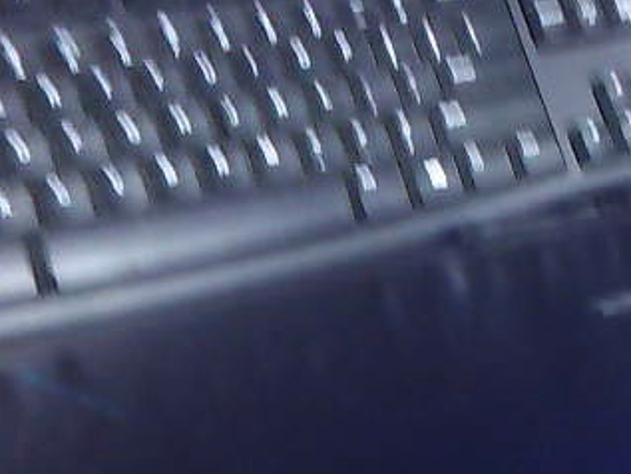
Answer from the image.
Q1. Give me the depth of the point at (x=56, y=8). No need to be exact.
A1. I'd estimate 14 inches.

Q2. Give me the depth of the point at (x=576, y=26). No need to be exact.
A2. I'd estimate 16 inches.

Q3. Give me the depth of the point at (x=178, y=220). No need to be exact.
A3. I'd estimate 13 inches.

Q4. Give me the depth of the point at (x=168, y=339). No need to be exact.
A4. I'd estimate 12 inches.

Q5. Give me the depth of the point at (x=180, y=90). No need to be exact.
A5. I'd estimate 14 inches.

Q6. Give me the depth of the point at (x=399, y=76). No need to be exact.
A6. I'd estimate 15 inches.

